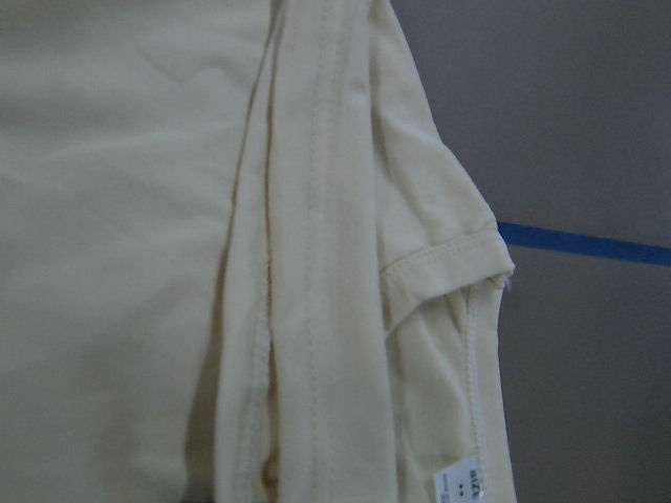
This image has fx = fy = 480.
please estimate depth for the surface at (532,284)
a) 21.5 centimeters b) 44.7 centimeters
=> a
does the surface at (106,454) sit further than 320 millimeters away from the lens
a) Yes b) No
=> b
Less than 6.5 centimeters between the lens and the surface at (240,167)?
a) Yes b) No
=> b
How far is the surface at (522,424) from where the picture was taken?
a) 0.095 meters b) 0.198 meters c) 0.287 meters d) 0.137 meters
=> b
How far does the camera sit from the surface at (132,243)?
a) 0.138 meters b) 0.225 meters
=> a
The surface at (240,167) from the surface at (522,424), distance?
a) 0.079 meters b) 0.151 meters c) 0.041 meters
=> b
